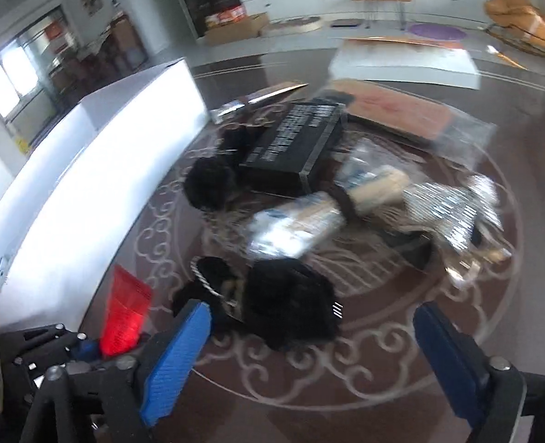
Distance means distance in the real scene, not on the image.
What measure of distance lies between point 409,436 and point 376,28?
8.746 ft

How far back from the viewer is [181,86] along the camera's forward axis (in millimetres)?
330

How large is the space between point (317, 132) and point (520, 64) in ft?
6.759

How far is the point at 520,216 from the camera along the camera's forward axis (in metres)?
0.161

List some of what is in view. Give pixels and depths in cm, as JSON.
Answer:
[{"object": "black velvet pouch", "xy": [287, 301], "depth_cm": 15.4}, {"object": "shiny silver bow", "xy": [448, 210], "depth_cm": 12.8}]

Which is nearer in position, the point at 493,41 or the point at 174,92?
the point at 174,92

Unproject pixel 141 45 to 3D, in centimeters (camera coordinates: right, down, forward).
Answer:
(-219.8, -279.7, 356.4)

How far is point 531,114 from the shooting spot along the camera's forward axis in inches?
8.62

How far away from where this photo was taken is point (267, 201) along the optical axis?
0.804 ft

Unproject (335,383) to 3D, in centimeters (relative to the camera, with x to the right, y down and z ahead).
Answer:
(3.5, 9.6, 14.5)

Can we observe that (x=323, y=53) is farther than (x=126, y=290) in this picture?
Yes

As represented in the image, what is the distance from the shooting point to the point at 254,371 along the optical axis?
0.163m

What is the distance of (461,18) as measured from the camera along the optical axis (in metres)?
1.616

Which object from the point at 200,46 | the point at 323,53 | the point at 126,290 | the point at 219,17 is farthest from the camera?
the point at 200,46

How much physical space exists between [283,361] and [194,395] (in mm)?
69

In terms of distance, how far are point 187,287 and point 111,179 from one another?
158mm

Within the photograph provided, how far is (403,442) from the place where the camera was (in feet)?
0.359

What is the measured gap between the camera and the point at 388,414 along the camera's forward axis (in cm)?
12.3
